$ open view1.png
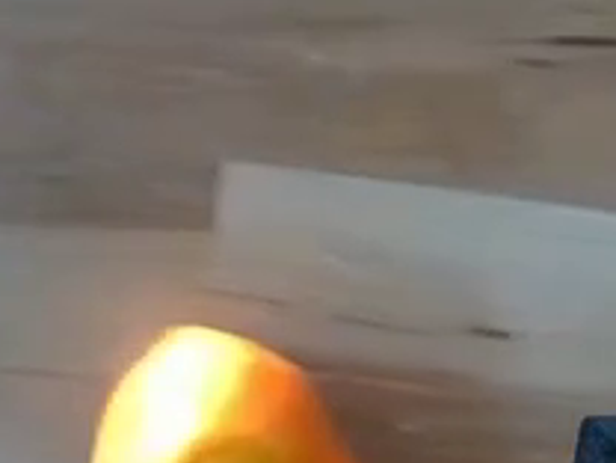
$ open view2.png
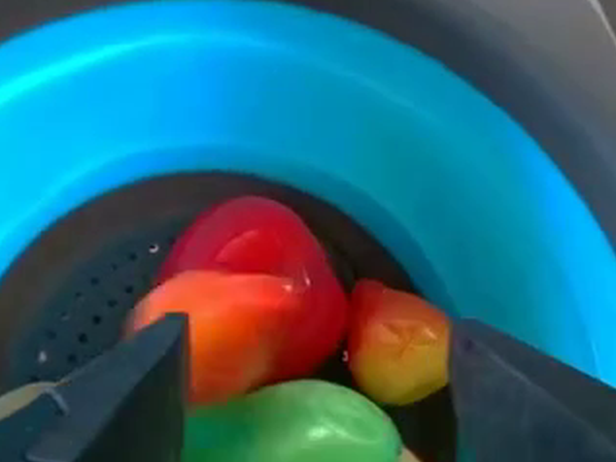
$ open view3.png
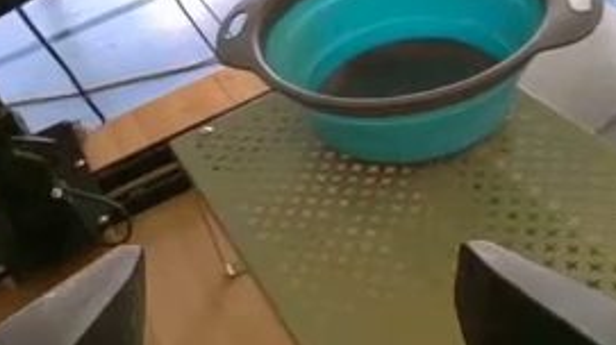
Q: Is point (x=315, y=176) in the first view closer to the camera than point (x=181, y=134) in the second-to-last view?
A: yes
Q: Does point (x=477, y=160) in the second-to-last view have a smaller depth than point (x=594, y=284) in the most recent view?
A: yes
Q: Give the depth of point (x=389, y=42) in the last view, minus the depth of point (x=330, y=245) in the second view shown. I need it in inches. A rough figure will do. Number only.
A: 15
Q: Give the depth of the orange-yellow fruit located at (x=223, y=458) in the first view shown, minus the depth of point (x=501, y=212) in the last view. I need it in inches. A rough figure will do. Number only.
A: -14
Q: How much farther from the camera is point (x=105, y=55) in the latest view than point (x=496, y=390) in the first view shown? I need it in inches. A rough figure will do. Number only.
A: 103
